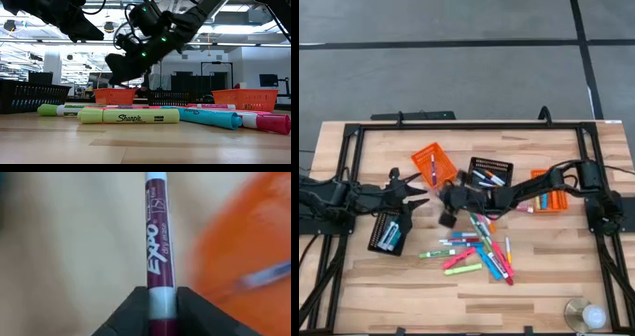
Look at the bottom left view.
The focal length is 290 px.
In the tool frame, what's the up/down move from the current aim to the thin maroon marker at 157,219? Roughly is fine. Answer: 26 mm up
Along the approach axis only, how far from the fingertips to the thin maroon marker at 157,219? Roughly is fine. Answer: 16 mm
L/R offset to the thin maroon marker at 157,219 from the tips? Roughly is fine. Answer: 2 mm left
